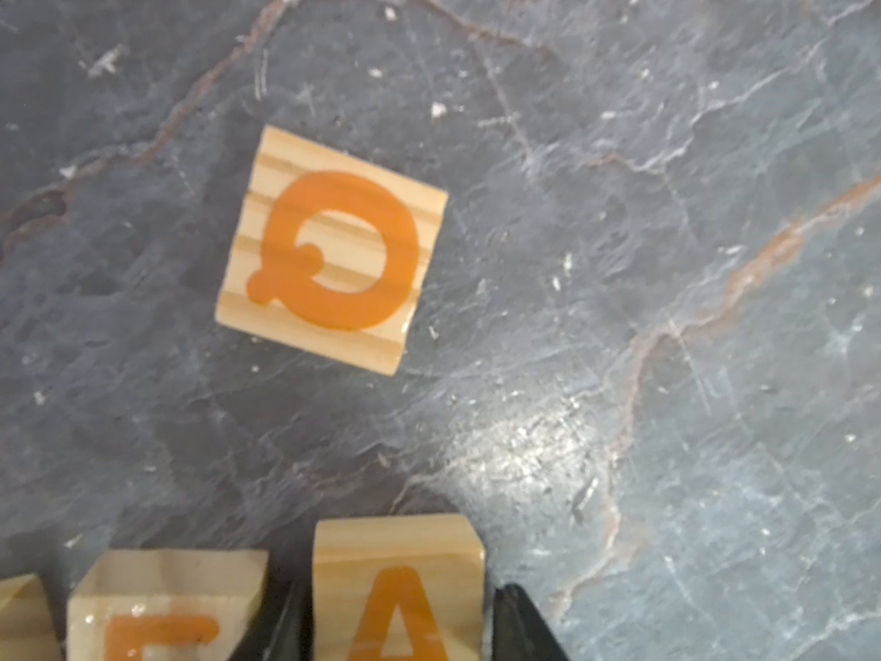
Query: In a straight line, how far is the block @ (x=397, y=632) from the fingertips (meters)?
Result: It measures 0.011 m.
